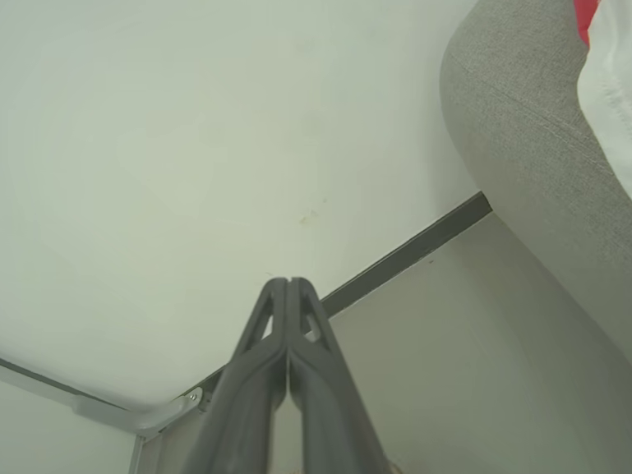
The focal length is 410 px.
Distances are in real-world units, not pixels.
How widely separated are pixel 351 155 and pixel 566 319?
0.346m

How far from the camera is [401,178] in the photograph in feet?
1.987

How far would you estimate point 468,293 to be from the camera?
0.613m

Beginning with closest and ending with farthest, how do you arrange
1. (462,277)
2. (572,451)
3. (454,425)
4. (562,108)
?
(562,108) < (572,451) < (454,425) < (462,277)

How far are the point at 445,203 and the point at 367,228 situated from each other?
5.05 inches

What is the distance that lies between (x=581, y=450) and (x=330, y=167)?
0.446 m

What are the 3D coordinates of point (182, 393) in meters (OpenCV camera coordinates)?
(-0.302, 0.356, 0.886)

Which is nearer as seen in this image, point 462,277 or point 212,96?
point 212,96

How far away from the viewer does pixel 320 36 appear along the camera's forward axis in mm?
472

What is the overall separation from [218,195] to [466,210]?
1.281 ft

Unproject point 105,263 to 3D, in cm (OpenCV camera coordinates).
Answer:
(-34.2, 4.3, 63.7)

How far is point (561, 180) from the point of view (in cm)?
27.3

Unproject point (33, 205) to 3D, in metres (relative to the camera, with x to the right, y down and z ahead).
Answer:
(-0.408, -0.045, 0.559)

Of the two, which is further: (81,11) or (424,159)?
(424,159)

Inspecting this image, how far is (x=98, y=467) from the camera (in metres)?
0.769

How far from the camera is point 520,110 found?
307mm

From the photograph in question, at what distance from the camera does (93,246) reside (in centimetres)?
61.6

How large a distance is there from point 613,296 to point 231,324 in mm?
623

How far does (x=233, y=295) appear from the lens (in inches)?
28.15

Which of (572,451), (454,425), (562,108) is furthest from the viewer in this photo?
(454,425)

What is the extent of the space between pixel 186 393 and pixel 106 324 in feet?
0.888

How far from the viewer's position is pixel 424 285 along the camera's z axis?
26.68 inches

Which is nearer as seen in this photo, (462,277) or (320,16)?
(320,16)
